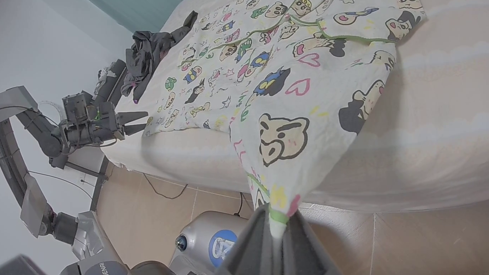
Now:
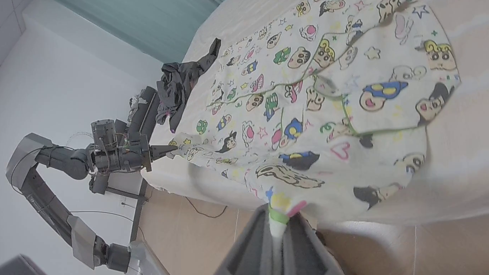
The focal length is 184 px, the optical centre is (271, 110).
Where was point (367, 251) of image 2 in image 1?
[324, 241]
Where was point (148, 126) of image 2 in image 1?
[115, 98]
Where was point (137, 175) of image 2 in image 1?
[99, 151]
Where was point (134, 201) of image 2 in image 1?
[94, 178]
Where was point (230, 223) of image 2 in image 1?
[187, 206]
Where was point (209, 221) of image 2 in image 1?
[166, 203]
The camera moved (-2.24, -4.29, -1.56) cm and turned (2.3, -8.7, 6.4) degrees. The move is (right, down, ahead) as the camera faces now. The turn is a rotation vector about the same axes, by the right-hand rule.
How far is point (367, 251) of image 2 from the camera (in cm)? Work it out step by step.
In image 1: (324, 241)
Lens distortion: too large to triangulate
Depth by eye ≈ 44.0 cm
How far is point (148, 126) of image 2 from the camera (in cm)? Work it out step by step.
In image 1: (115, 98)
Lens distortion: too large to triangulate
Depth by eye ≈ 230.8 cm
